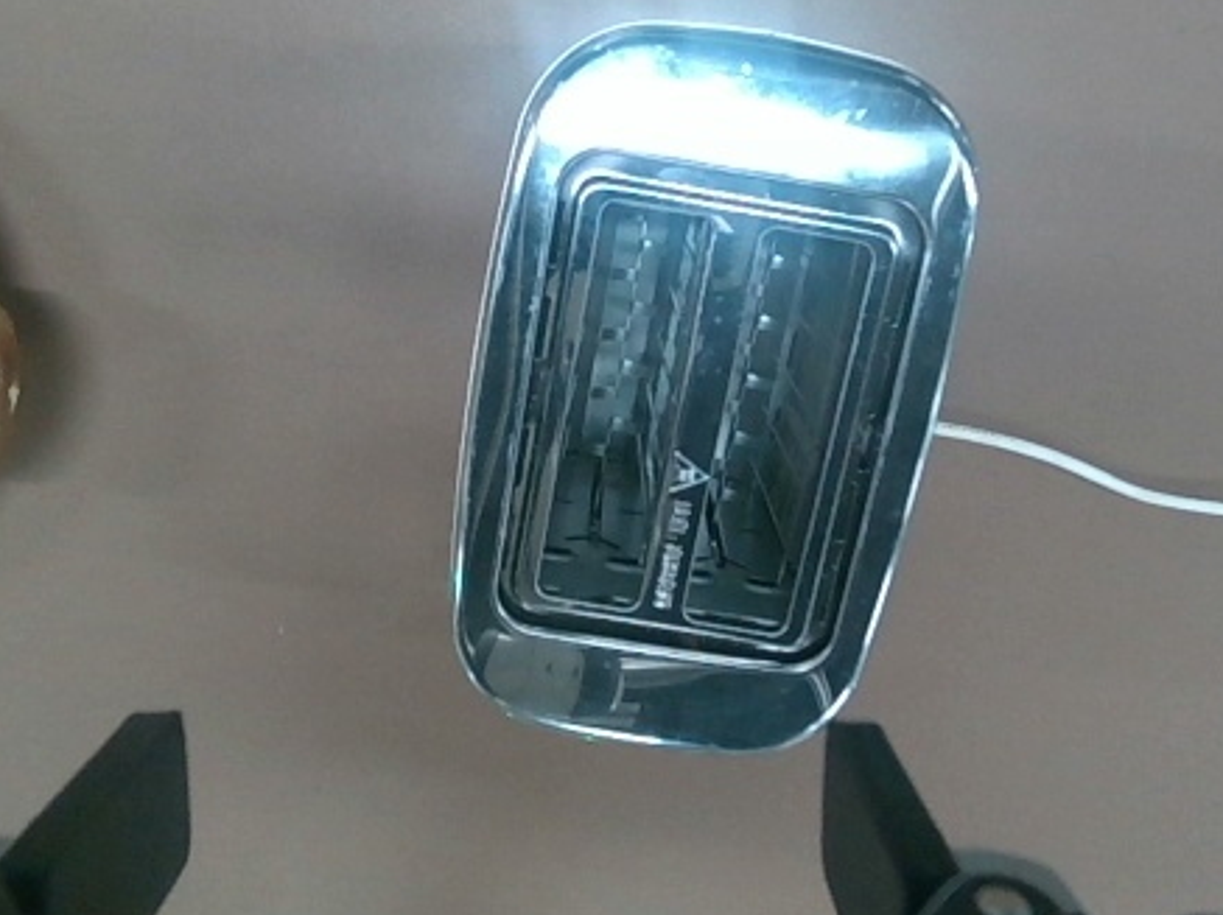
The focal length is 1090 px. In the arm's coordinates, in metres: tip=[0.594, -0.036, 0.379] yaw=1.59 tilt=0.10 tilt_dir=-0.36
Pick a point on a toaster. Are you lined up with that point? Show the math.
Toaster: pixel (717, 418)
Where the gripper would land: (570, 400)
Error right in the image ≈ 0.049 m
Error up in the image ≈ -0.004 m
Image right, in the arm's axes = (cos(yaw), sin(yaw)) = (cos(1.59), sin(1.59)) = (-0.019, 1.000)
Image up, in the arm's axes = (-sin(yaw), cos(yaw)) = (-1.000, -0.019)
Move = error right · image right + error up · image up = 0.049 · (-0.019, 1.000) + (-0.004) · (-1.000, -0.019) = (0.003, 0.049) m
Goal = tip + move = (0.594, -0.036) + (0.003, 0.049) = (0.597, 0.013) m
Distance to move = √(0.003² + 0.049²) = 0.049 m
Lined up (within 0.02 m)? 0.049 ≥ 0.02, so no
